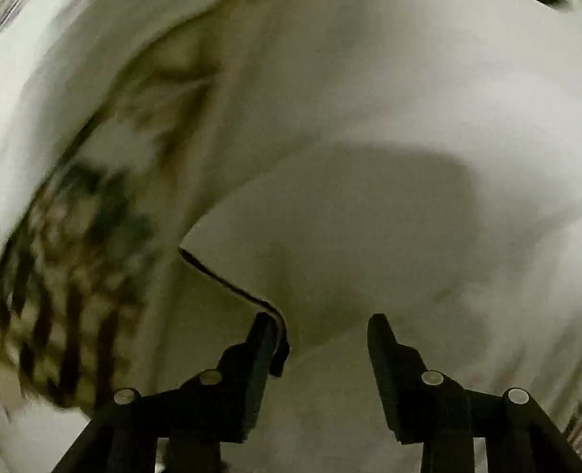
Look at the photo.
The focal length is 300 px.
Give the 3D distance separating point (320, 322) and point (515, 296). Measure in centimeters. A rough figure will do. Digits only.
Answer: 9
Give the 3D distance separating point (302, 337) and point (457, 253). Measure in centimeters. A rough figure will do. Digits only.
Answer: 7
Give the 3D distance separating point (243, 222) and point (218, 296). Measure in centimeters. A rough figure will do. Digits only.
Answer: 3
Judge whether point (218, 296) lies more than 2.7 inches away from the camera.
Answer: yep
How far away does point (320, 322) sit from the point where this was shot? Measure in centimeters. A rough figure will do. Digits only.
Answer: 12
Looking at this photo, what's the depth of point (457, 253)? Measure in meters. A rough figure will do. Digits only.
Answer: 0.11
